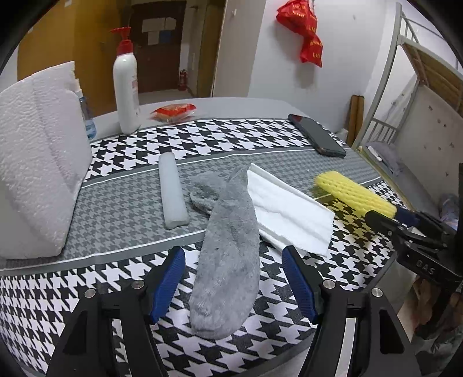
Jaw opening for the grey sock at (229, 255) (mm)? Probably around 46mm.
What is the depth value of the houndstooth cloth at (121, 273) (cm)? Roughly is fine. Somewhere near 12cm.
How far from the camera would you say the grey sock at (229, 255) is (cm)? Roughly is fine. The camera is 13cm from the grey sock at (229, 255).
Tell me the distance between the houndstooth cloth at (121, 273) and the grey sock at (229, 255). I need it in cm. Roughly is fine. About 9cm.
